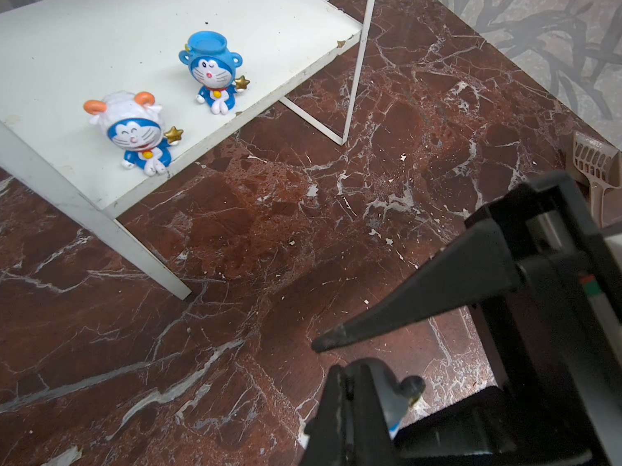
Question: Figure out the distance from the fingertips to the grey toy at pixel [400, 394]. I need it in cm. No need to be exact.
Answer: about 2 cm

